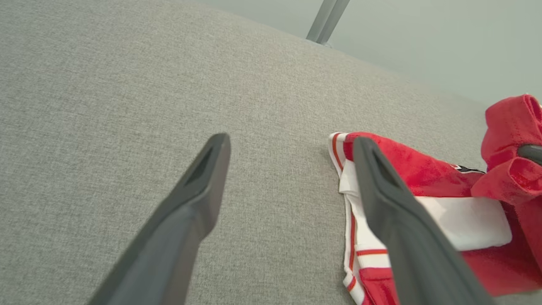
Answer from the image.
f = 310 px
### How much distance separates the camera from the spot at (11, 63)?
about 229 mm

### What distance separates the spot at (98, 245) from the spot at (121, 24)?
about 231 mm

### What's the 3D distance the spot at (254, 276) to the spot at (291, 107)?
about 171 mm

